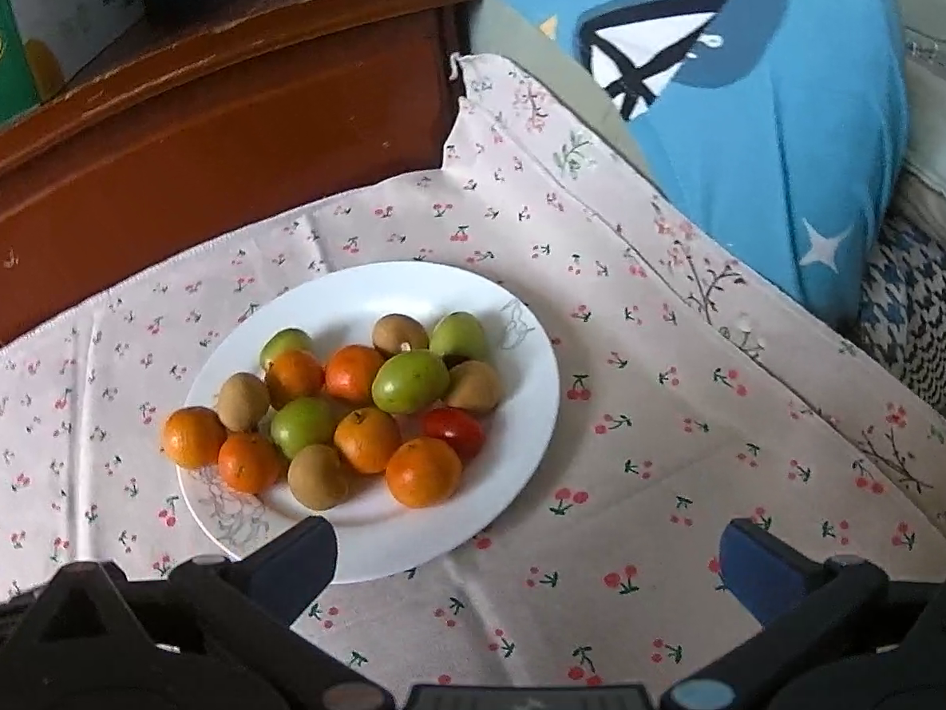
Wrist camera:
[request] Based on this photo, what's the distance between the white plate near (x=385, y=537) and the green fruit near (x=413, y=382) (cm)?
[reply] 7.0 centimetres
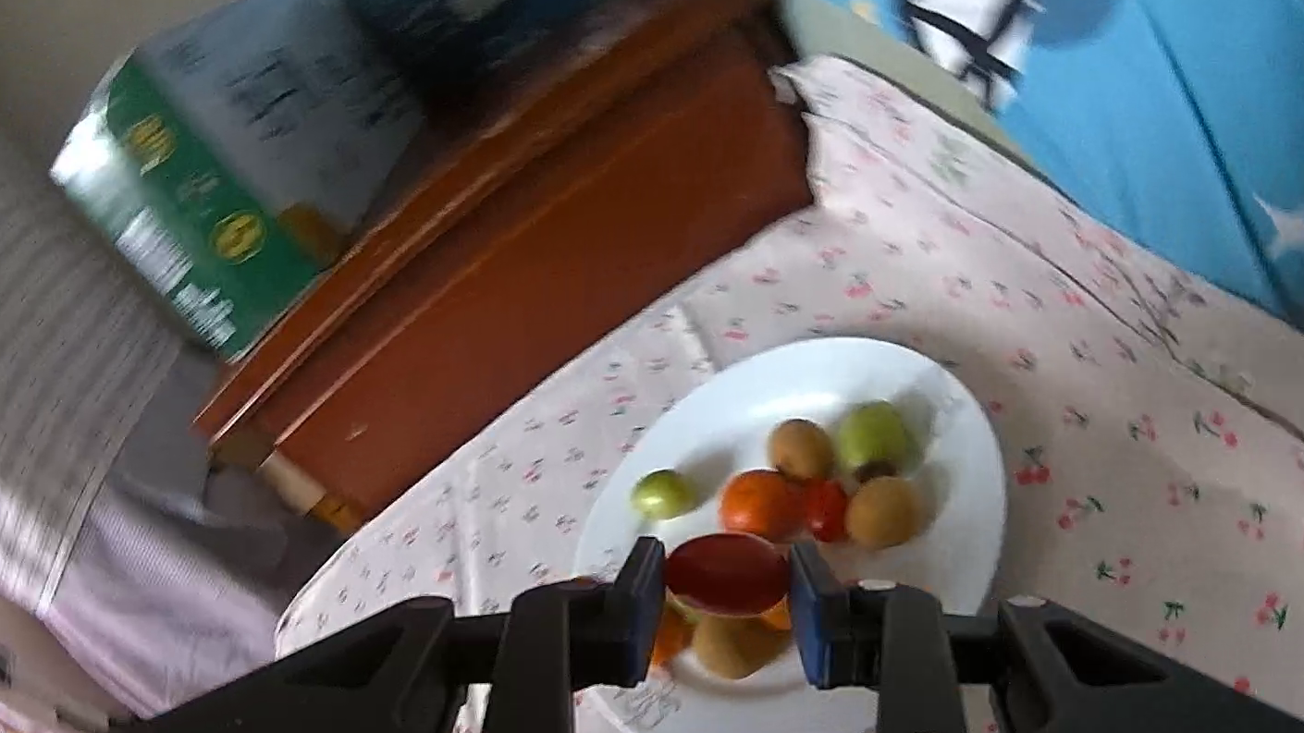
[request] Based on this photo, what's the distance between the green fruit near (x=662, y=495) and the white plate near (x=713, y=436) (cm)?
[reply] 4.7 centimetres
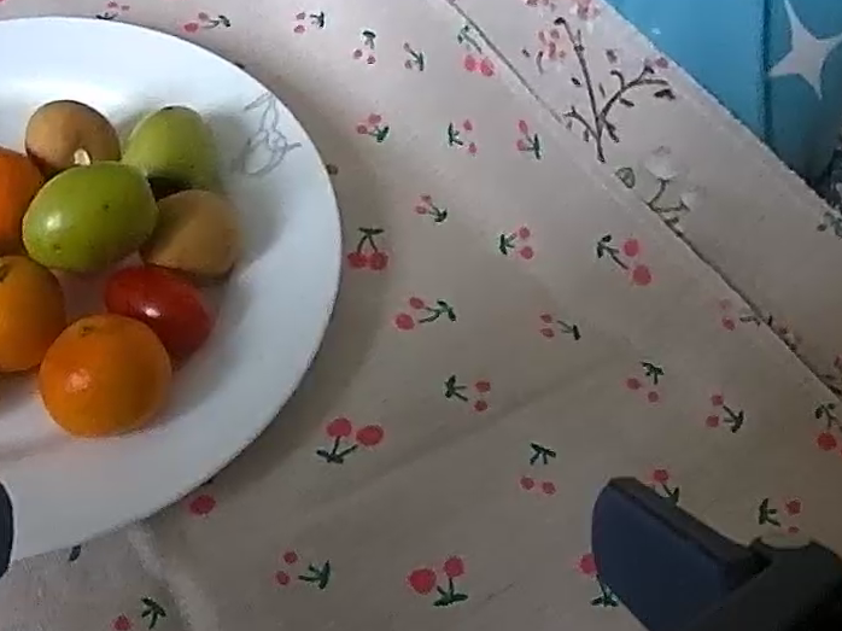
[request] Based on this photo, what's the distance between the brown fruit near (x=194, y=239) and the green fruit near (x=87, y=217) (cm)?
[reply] 3.2 centimetres
